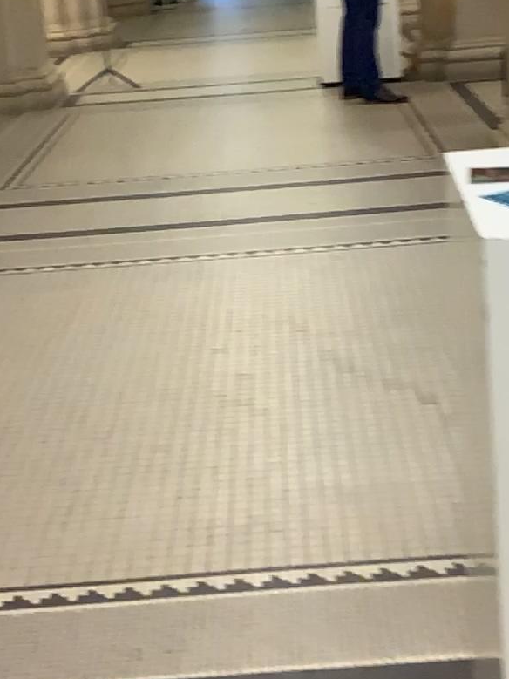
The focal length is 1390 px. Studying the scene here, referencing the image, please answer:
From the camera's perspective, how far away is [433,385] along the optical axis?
13.3 ft

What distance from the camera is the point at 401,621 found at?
2.81 m

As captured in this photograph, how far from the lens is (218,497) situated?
3454 mm

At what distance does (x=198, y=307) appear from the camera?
4917 millimetres

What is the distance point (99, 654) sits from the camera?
2801mm

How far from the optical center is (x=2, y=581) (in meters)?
3.12
